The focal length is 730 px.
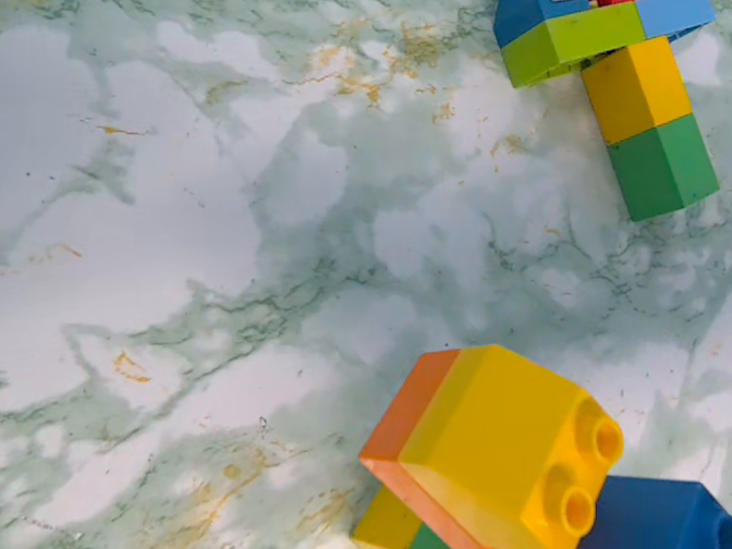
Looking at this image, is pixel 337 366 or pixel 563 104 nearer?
pixel 337 366

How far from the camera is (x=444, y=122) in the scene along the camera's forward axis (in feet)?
1.02

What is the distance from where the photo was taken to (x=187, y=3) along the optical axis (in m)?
0.26

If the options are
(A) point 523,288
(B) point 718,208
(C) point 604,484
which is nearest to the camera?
(C) point 604,484

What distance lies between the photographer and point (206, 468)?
243mm

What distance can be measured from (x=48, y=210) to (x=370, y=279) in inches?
4.51

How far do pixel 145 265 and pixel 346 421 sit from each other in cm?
8.8

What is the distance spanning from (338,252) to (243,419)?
0.07 metres

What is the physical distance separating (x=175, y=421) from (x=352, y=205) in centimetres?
9.9

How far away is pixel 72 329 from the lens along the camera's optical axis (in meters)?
0.23

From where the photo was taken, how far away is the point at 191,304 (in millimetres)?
248

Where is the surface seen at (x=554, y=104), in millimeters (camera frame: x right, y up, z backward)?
(93, 78, -347)

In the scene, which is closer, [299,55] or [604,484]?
[604,484]

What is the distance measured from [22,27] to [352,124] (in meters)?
0.12

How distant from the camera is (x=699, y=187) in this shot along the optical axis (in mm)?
340

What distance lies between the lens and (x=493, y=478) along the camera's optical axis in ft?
0.51

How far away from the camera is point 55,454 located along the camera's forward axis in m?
0.22

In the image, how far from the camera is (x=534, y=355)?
31.6 cm

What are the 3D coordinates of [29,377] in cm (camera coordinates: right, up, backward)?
(-9.8, -2.7, -22.3)

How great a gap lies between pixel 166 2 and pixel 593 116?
8.28 inches

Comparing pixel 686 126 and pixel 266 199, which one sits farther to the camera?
pixel 686 126

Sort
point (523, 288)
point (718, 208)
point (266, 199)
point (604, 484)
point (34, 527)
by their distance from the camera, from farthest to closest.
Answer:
point (718, 208) > point (523, 288) > point (266, 199) > point (34, 527) > point (604, 484)

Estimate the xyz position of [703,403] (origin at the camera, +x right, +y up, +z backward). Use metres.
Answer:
(0.172, -0.061, -0.366)
